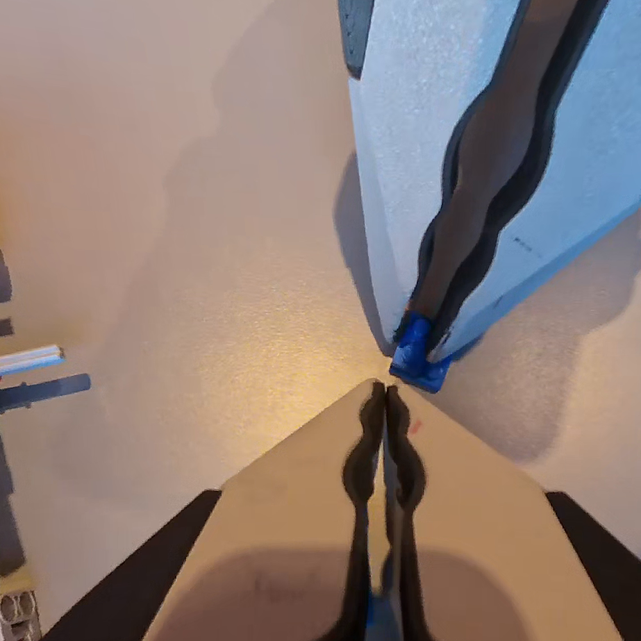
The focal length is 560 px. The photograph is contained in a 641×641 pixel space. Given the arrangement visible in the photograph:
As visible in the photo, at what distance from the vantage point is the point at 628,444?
0.152 m

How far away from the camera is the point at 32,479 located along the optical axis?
0.150 metres

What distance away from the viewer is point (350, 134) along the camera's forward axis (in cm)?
18.7

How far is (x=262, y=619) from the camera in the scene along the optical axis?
0.068 meters

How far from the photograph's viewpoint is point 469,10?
107 millimetres

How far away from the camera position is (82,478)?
0.493 feet

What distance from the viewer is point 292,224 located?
0.580ft

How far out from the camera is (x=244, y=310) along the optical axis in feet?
0.549
